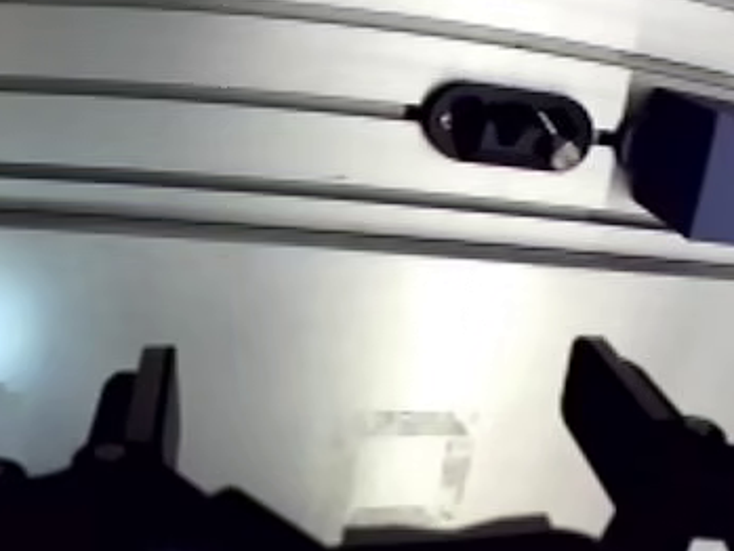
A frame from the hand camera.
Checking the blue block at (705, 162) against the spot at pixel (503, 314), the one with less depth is the blue block at (705, 162).
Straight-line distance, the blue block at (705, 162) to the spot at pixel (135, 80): 32 cm.
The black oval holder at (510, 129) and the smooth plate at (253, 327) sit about 19 cm from each other.
